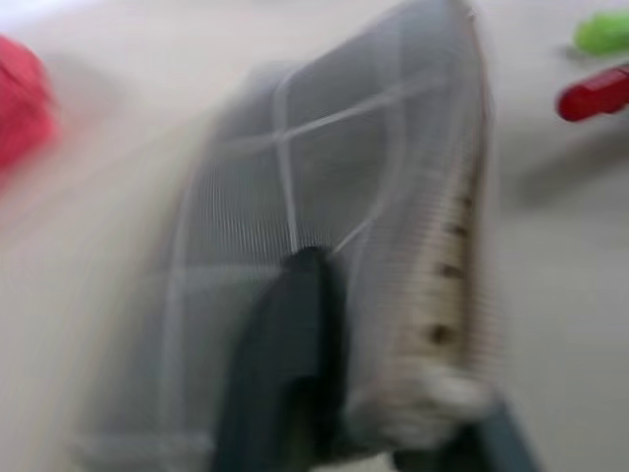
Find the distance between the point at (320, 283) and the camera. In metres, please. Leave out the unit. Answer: 0.071
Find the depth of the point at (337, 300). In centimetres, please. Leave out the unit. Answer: 6.8
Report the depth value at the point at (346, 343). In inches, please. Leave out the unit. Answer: 2.5
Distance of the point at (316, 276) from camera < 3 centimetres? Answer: No
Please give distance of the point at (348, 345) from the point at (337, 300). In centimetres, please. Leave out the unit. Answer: 0.8
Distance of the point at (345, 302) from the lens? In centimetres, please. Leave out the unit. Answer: 6.7
